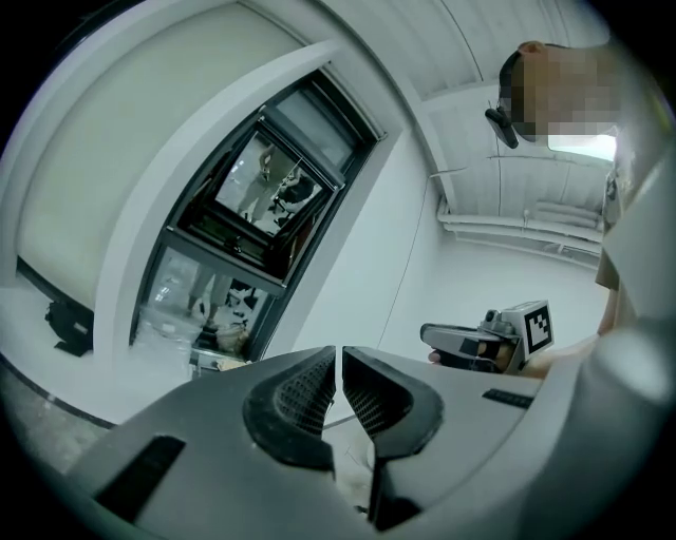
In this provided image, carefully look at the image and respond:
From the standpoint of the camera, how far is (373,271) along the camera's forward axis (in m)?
1.069

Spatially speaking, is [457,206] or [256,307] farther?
[457,206]

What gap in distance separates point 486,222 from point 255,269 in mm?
2166

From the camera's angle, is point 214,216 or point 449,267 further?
point 449,267

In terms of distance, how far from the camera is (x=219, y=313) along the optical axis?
946mm

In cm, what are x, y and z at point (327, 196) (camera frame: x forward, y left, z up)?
(108.9, 8.5, 52.5)

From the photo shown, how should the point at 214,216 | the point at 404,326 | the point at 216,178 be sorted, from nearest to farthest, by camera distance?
the point at 216,178 → the point at 214,216 → the point at 404,326

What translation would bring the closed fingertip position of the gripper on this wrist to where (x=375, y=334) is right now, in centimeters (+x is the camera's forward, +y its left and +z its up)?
(114.2, -28.7, -49.0)

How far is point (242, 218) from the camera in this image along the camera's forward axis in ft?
3.660

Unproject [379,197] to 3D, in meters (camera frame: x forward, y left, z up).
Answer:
(0.984, -0.262, 0.473)

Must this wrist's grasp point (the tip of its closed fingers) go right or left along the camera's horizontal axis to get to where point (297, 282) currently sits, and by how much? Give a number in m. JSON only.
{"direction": "left", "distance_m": 0.273}

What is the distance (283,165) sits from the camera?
113.0 centimetres

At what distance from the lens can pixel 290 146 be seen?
80.9cm

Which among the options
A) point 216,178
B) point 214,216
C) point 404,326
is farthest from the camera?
point 404,326

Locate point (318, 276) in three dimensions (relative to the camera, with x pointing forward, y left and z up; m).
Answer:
(0.873, 0.118, -0.041)

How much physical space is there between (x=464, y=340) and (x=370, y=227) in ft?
2.898

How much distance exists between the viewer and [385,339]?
1.375 metres

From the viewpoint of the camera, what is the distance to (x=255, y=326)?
107.6 centimetres

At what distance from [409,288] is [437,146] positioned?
4.557 feet

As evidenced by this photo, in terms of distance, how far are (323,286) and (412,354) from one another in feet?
5.210

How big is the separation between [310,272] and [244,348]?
813 mm

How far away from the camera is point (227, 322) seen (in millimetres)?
993

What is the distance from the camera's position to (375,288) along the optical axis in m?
1.124

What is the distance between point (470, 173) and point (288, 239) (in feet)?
6.590

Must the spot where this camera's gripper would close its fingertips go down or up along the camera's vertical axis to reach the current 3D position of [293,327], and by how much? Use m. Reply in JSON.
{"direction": "down", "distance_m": 0.266}

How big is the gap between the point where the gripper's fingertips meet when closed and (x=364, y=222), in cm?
89.7

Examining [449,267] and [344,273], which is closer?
[344,273]
